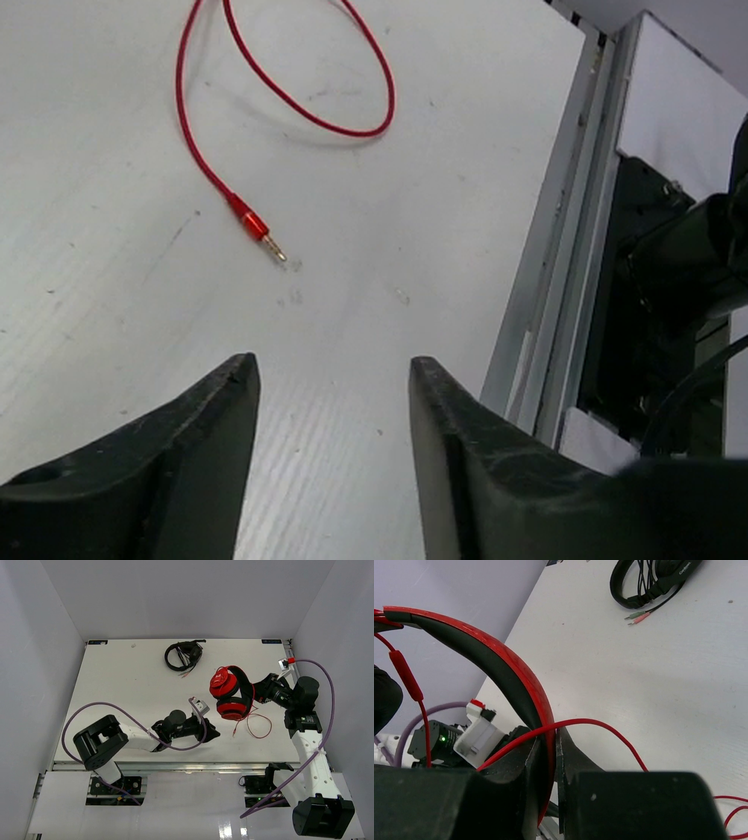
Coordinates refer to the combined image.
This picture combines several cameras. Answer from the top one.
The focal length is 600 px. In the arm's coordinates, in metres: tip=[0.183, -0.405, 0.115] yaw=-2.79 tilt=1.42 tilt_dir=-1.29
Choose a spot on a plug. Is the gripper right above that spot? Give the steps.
Plug: at (258, 229)
Where the gripper would land: (231, 455)
Gap right in the image: about -0.001 m
Gap up in the image: about 0.096 m
Image right, in the arm's axes = (cos(yaw), sin(yaw)) = (cos(-2.79), sin(-2.79)) = (-0.939, -0.344)
Image up, in the arm's axes = (-sin(yaw), cos(yaw)) = (0.344, -0.939)
Move = gap right * image right + gap up * image up = -0.001 * (-0.939, -0.344) + 0.096 * (0.344, -0.939) = (0.034, -0.090) m
New position = tip + move = (0.183, -0.405) + (0.034, -0.090) = (0.217, -0.495) m
Distance to move = sqrt(0.034^2 + (-0.090)^2) = 0.096 m
Lined up (within 0.02 m)? 0.096 >= 0.02, so no
